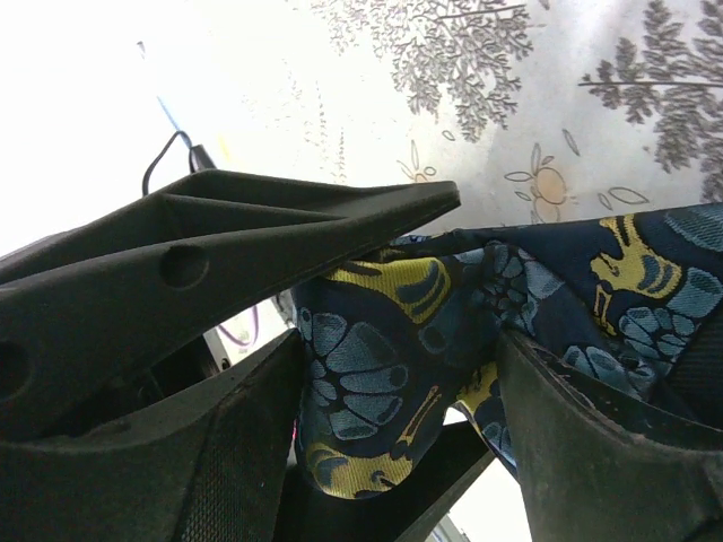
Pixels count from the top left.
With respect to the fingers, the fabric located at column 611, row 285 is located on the right.
